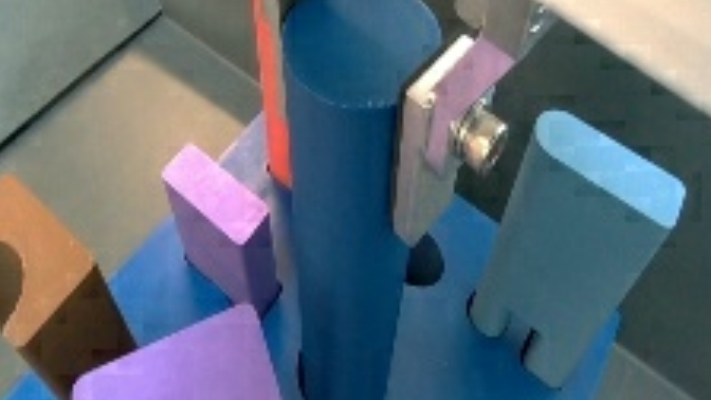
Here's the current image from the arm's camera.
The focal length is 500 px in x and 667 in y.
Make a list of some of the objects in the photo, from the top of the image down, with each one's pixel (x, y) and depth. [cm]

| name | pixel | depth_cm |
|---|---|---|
| light blue block | [585, 214] | 18.0 |
| purple block | [223, 226] | 22.0 |

